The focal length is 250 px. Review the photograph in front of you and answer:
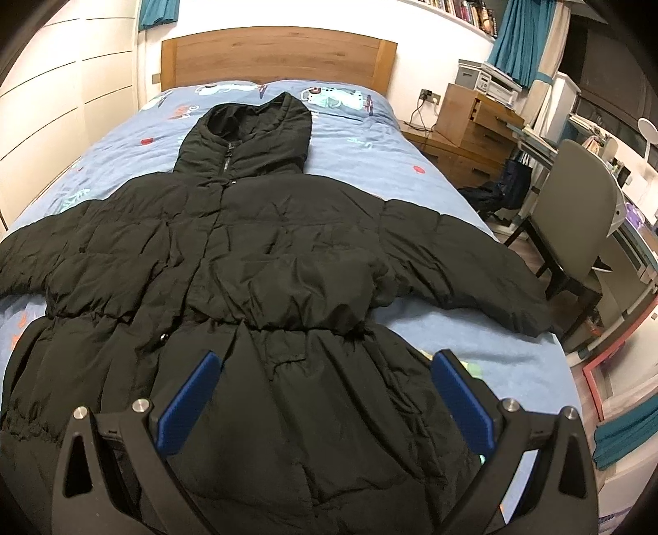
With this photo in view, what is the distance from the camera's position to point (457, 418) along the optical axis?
77 millimetres

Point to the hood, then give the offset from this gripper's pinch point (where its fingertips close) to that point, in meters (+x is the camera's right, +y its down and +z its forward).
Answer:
(250, 136), offset (-0.141, -0.296, 0.273)

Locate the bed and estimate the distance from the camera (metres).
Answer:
(473, 350), 0.252 metres

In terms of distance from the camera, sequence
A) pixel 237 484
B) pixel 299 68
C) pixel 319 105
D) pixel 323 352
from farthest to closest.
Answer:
pixel 299 68 → pixel 319 105 → pixel 323 352 → pixel 237 484

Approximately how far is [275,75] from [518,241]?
77.28 inches

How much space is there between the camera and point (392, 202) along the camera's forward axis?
14.56 inches

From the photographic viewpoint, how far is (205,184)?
1.155 feet

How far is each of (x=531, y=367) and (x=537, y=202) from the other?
0.935 meters

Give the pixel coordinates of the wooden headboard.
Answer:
[279,54]

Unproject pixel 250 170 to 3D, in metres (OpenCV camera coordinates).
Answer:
(-0.131, -0.184, 0.398)

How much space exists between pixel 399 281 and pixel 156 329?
23.7 centimetres

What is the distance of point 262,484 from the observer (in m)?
0.110

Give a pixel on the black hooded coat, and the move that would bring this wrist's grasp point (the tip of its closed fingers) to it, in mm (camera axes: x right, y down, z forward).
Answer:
(262, 264), offset (-63, -49, 113)

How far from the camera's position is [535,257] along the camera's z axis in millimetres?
1324

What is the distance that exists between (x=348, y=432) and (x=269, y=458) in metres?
0.058

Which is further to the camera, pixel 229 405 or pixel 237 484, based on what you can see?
pixel 229 405

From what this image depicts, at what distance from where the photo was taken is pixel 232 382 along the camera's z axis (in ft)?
0.502

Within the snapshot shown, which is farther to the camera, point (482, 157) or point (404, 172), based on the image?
point (482, 157)

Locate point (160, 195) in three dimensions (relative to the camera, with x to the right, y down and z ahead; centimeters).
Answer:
(-25.5, -12.6, 31.5)

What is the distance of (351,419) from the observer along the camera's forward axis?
6.29 inches

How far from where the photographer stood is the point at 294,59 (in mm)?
1110
